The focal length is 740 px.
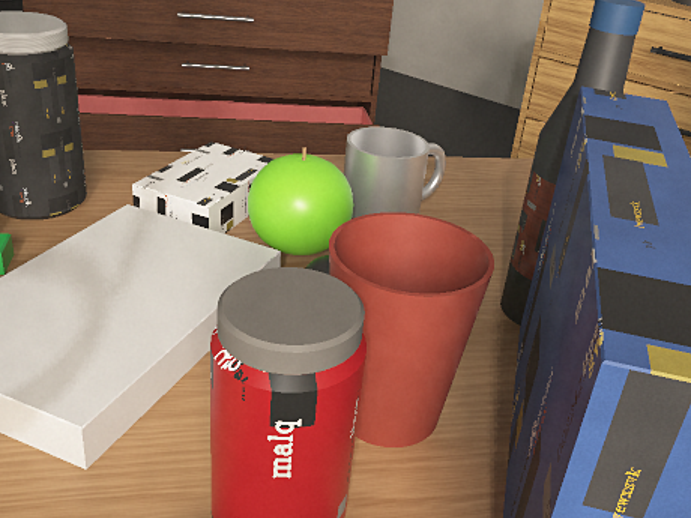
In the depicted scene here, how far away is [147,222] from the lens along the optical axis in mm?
565

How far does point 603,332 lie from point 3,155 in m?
0.51

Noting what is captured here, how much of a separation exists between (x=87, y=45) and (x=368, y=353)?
1677 mm

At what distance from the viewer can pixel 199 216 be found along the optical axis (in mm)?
592

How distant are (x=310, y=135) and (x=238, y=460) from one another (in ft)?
5.17

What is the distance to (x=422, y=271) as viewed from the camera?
0.44 meters

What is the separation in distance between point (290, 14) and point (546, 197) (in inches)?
52.86

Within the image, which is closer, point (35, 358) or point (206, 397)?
point (35, 358)

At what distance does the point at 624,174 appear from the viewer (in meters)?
0.33

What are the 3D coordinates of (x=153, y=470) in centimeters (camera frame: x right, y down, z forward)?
(-10.1, 11.2, 39.7)

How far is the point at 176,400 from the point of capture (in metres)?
0.45

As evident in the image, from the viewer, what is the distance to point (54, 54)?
1.837 ft

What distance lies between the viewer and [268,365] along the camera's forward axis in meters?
0.29

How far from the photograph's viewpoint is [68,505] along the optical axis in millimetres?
374

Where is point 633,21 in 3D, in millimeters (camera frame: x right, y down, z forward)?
(174, -144, 438)

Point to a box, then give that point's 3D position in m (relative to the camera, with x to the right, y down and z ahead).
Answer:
[203,186], at (-0.116, -0.059, 0.613)

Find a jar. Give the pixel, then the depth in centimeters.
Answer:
[26,113], 56.2 centimeters
